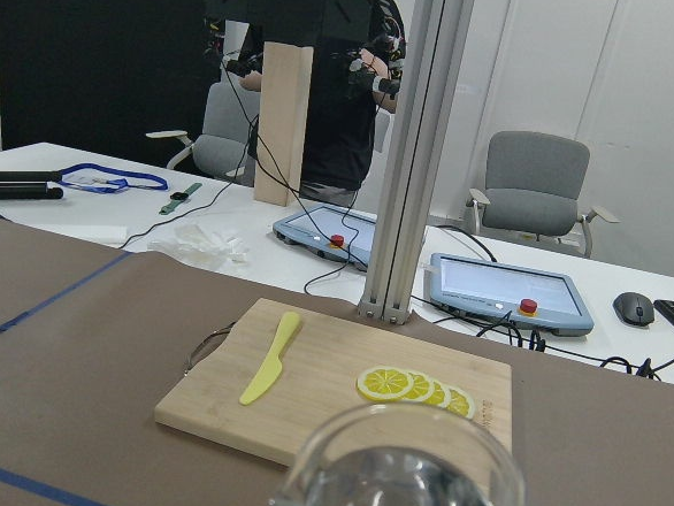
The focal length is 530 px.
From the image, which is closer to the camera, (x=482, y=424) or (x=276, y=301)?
(x=482, y=424)

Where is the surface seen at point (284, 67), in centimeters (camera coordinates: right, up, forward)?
(-12.4, 44.0, 125.9)

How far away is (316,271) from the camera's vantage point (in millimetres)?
1060

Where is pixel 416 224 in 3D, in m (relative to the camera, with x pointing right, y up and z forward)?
(0.098, 0.035, 0.650)

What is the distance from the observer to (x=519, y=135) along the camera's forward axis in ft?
7.30

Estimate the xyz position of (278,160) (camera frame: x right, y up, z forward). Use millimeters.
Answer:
(-147, 235, 1348)

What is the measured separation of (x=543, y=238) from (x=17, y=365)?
2.21 metres

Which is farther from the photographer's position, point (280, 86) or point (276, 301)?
point (280, 86)

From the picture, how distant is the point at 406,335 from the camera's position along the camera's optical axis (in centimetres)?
67.9

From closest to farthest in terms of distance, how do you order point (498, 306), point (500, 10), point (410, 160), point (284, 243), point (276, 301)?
point (410, 160)
point (276, 301)
point (498, 306)
point (284, 243)
point (500, 10)

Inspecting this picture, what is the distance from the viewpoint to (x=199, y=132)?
251.8 cm

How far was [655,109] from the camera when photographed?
87.40 inches

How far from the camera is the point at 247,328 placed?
63.4 cm

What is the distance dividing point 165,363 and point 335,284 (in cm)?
47.2

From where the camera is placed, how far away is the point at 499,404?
0.57m

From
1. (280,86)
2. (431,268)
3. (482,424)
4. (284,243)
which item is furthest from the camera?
(280,86)

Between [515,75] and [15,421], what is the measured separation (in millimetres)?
2306

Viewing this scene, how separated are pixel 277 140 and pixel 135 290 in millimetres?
707

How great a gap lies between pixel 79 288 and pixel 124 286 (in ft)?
0.18

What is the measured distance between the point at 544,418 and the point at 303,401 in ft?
0.88

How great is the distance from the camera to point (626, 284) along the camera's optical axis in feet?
3.93

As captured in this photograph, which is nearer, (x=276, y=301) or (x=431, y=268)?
(x=276, y=301)

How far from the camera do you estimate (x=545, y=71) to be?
7.454ft
